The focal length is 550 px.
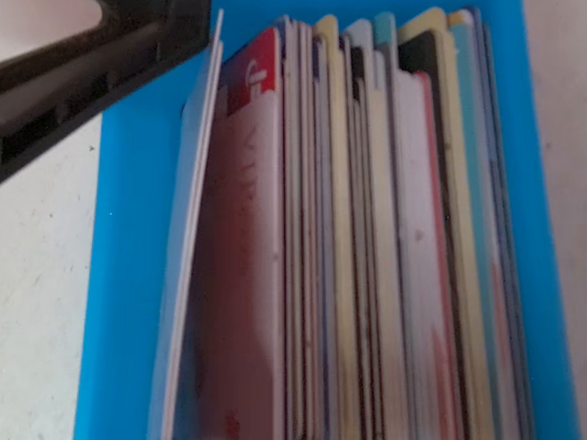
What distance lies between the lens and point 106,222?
0.143 metres

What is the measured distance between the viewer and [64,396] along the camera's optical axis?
16.5 centimetres

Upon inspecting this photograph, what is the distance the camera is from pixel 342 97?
12.2 centimetres

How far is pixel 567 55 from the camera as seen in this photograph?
0.520 ft

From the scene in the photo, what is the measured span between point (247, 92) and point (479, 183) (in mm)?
50

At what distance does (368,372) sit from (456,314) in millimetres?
19

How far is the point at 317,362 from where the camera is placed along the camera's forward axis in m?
0.109

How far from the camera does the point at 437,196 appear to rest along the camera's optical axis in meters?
0.116

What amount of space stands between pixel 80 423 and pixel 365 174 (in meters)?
0.088

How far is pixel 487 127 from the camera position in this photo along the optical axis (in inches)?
4.67

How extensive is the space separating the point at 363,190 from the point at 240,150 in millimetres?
27

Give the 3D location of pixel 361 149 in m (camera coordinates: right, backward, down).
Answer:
(0.013, -0.121, -0.014)

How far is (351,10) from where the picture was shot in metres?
0.140

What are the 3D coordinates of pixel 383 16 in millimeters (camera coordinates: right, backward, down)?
(19, -128, -43)

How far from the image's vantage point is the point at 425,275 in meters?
0.114

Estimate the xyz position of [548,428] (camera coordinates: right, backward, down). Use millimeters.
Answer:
(39, -107, 31)
